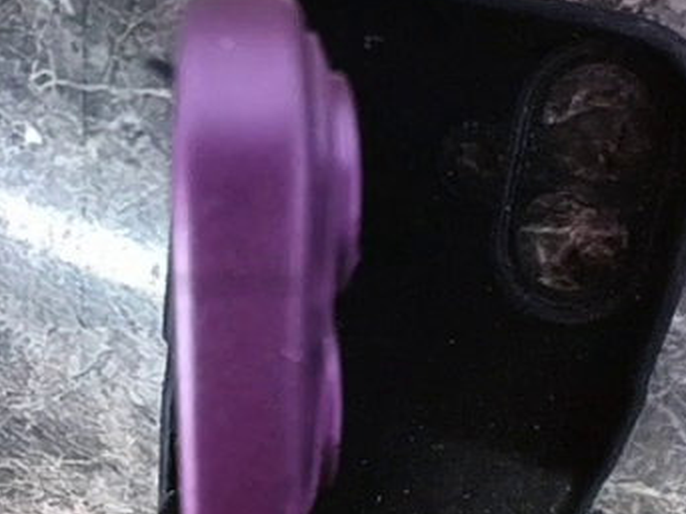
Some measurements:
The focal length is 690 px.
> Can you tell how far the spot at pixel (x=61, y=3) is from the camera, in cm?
11
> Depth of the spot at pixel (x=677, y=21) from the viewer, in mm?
86
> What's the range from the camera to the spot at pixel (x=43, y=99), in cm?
11
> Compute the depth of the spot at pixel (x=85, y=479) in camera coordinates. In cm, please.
15
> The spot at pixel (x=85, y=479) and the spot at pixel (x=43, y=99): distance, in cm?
9
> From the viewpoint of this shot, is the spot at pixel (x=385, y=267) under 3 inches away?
No.
